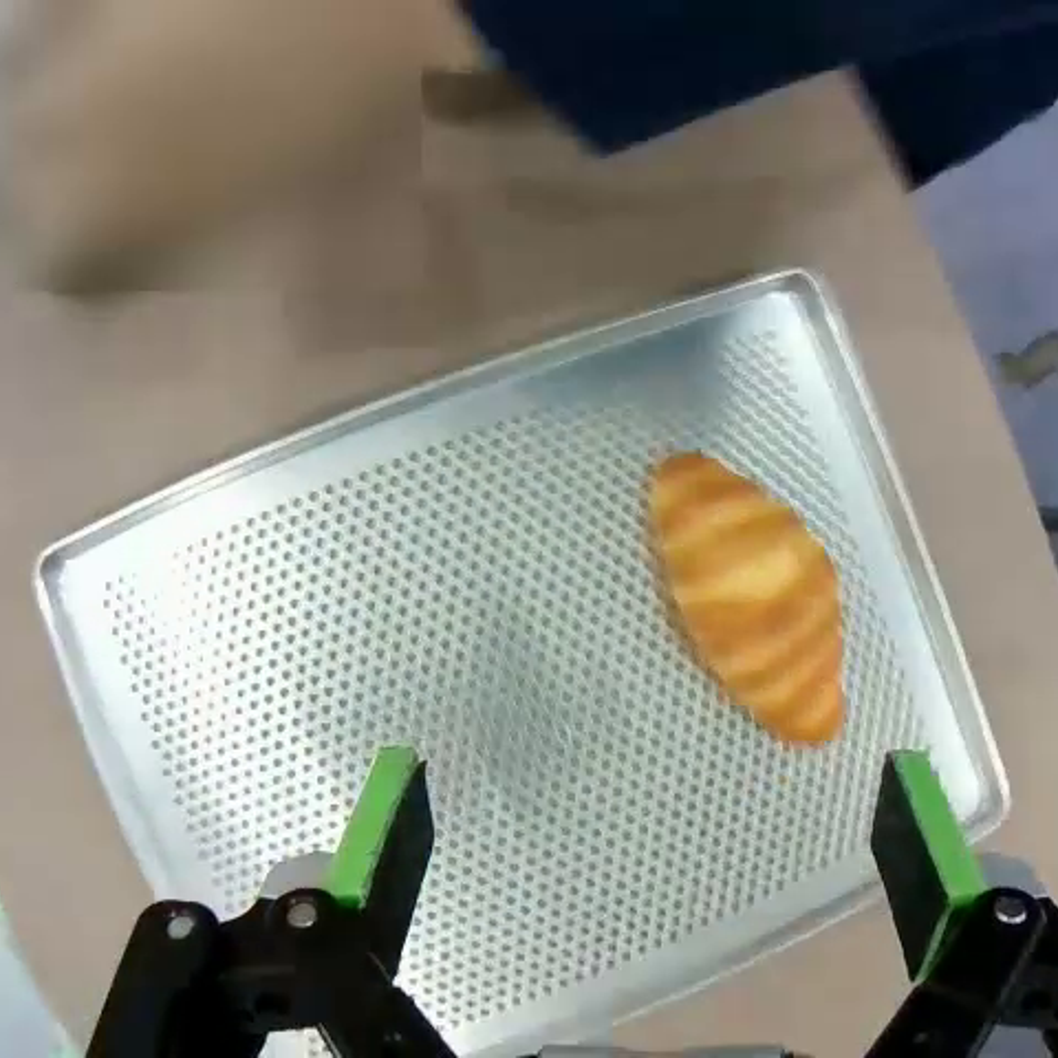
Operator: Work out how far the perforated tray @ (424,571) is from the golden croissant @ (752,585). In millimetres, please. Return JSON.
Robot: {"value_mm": 143}
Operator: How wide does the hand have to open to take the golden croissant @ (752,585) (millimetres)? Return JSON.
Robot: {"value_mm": 67}
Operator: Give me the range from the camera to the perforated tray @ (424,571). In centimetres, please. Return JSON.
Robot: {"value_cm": 34.3}
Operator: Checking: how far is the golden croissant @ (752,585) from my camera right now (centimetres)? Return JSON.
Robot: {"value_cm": 31.8}
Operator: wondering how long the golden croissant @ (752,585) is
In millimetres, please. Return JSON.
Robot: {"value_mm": 134}
